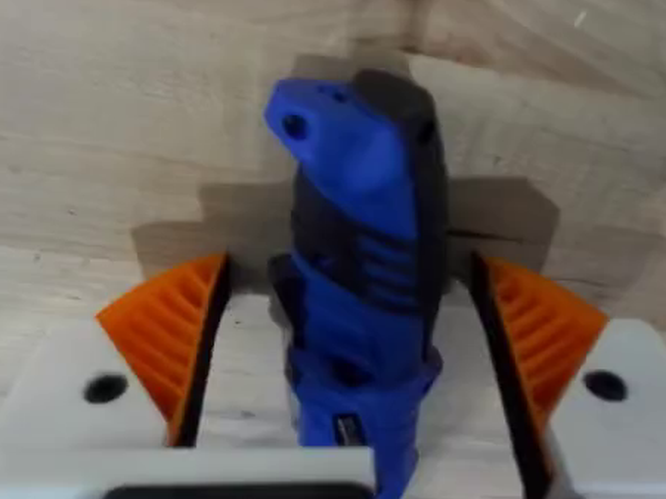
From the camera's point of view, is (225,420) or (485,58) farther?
(225,420)

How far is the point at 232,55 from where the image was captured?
0.148 metres

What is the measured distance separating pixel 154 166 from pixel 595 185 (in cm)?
14.0

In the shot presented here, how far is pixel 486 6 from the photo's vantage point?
0.141m

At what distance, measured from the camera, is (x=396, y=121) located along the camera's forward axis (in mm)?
148

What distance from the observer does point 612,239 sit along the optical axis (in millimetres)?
185

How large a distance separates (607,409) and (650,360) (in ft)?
0.076

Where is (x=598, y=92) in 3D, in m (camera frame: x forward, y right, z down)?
(0.156, 0.078, -0.046)

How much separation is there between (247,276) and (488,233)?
0.304 ft

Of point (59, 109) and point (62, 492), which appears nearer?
point (62, 492)

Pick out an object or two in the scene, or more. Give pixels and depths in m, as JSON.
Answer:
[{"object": "screwdriver", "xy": [361, 207], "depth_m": 0.161}]

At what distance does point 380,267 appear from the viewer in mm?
167

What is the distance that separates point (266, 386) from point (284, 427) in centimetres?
3.2

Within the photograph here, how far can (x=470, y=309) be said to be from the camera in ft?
0.685

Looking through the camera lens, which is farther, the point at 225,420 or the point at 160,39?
the point at 225,420

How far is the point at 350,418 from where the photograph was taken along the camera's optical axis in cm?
18.8

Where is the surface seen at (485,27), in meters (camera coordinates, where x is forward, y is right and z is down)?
(0.142, 0.041, -0.059)

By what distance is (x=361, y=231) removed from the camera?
0.164 meters
